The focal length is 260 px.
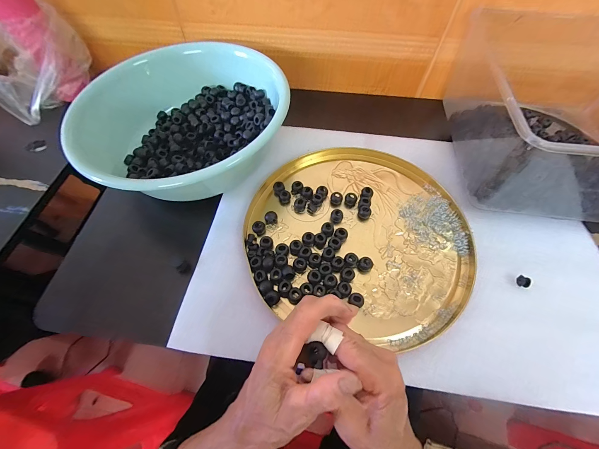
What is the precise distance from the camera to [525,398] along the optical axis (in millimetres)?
271

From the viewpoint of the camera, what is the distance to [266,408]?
0.20m

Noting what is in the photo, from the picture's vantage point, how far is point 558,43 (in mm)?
433

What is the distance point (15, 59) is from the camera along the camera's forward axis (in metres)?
0.42

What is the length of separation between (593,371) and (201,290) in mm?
442

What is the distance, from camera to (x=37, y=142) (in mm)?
440

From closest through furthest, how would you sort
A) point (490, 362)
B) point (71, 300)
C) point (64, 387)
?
1. point (490, 362)
2. point (71, 300)
3. point (64, 387)

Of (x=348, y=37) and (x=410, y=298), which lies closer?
(x=410, y=298)

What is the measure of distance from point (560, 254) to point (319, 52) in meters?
0.50

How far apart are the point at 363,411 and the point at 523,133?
0.30 meters

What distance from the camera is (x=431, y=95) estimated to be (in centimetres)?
51.4

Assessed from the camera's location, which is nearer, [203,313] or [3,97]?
[203,313]

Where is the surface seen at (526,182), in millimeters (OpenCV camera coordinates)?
(270, -50, 313)

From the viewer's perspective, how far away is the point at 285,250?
0.34 metres

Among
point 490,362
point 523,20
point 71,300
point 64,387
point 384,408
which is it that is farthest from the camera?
point 64,387

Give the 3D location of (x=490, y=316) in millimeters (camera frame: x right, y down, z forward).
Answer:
(230, 111, 316)

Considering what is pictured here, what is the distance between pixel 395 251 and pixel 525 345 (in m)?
0.17

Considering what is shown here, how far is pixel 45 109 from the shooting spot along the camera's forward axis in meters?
0.43

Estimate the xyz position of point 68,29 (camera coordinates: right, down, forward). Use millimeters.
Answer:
(-378, -319, 431)

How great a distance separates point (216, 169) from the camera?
304 millimetres

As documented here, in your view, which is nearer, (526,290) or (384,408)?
(384,408)

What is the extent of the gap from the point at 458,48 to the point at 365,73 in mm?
154
